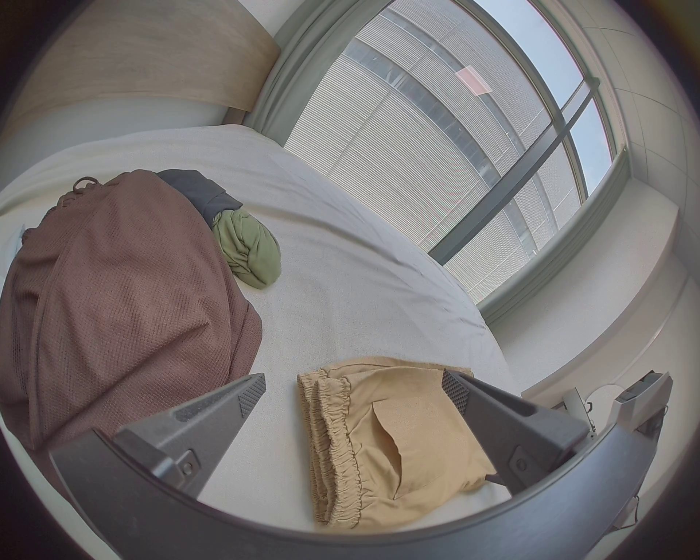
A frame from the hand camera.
**Give me the depth of point (259, 329). In centimetres, please.**
20.5 cm

**Give me the depth of point (253, 288). In centimetres, please.**
24.1 cm

**Give me the depth of point (432, 416). In centimetres, please.**
25.0 cm

**Give me the depth of point (448, 422). In centimetres, please.**
25.8 cm

**Give me the depth of point (282, 272). In centimetres, please.**
29.3 cm

**Give me the depth of point (486, 293). In centimetres, please.**
155.2 cm

